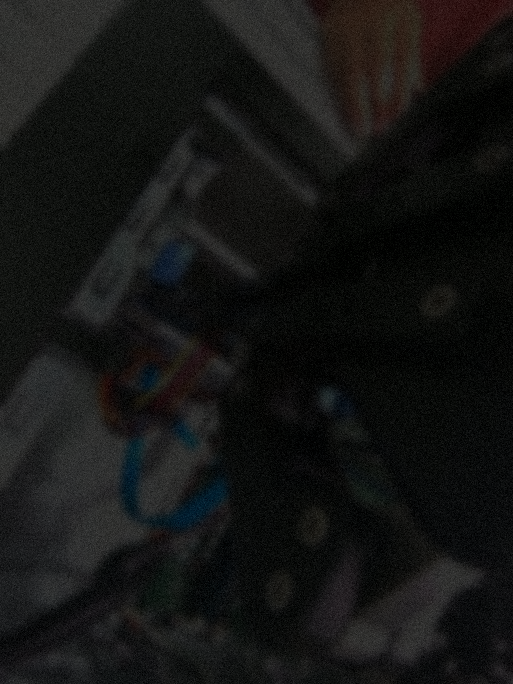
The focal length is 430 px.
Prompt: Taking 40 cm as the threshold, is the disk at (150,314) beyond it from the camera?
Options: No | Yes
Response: No

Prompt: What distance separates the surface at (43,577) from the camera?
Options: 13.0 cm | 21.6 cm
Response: 21.6 cm

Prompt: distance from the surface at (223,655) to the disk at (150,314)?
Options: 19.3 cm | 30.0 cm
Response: 30.0 cm

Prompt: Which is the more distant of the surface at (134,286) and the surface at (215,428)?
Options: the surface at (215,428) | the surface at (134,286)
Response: the surface at (215,428)

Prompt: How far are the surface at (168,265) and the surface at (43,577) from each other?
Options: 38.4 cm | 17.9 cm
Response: 17.9 cm

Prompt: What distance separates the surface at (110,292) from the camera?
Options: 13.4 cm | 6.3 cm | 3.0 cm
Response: 13.4 cm

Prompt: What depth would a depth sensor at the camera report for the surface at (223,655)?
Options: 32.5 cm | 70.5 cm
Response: 32.5 cm

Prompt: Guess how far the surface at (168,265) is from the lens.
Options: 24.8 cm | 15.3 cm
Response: 15.3 cm

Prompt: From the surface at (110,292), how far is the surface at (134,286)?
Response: 2.2 cm

